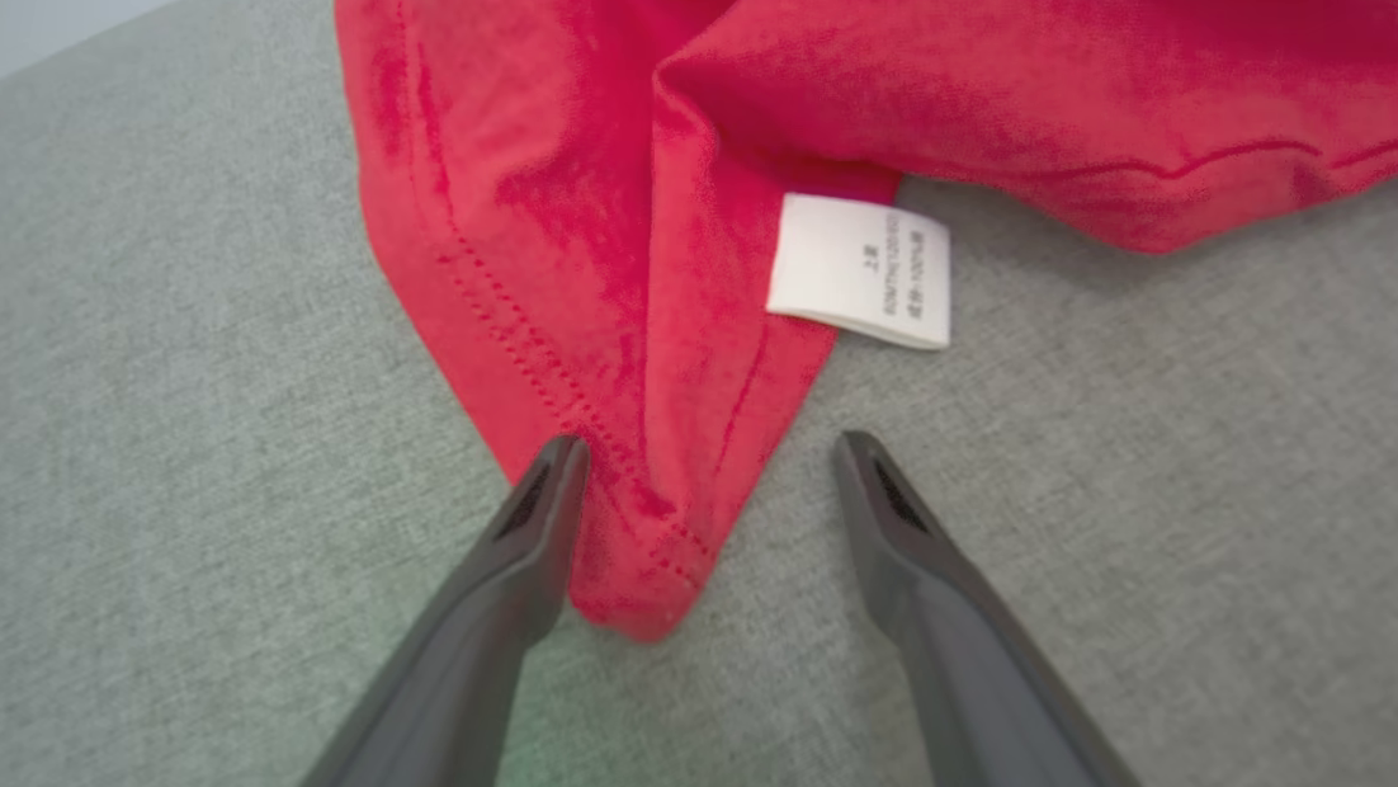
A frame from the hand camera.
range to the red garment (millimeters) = 89
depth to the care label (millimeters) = 105
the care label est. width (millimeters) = 30
